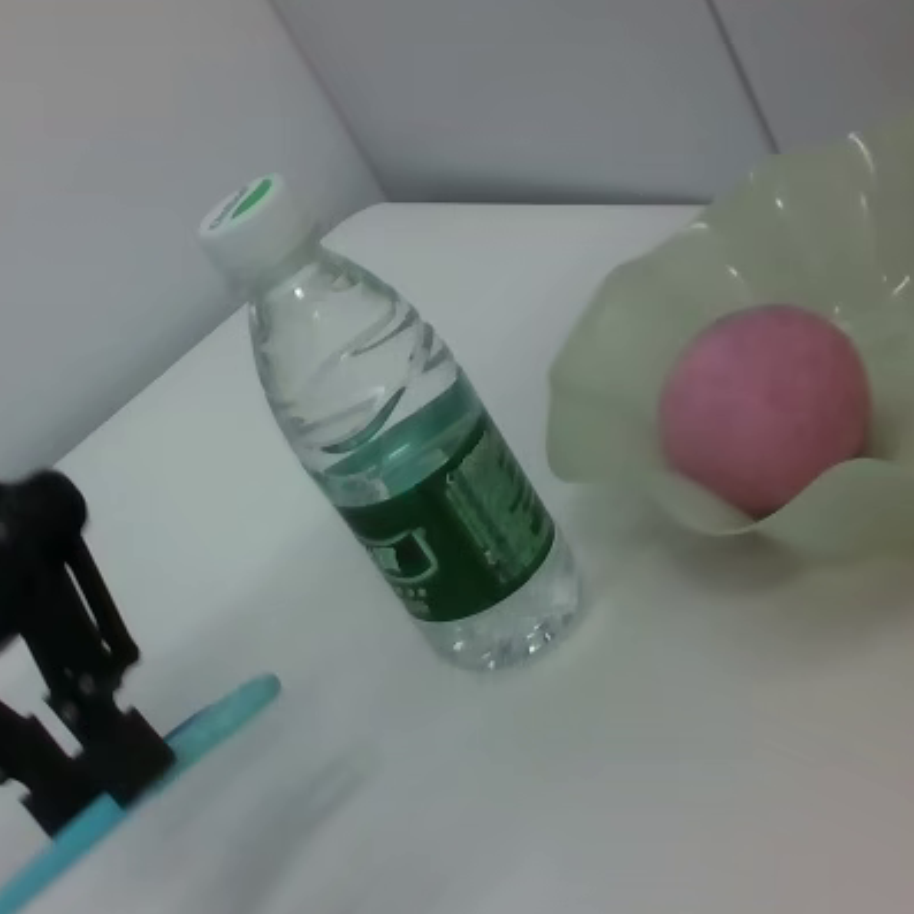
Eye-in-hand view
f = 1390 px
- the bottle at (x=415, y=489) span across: 58 mm
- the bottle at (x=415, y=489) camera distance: 431 mm
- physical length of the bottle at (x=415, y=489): 179 mm
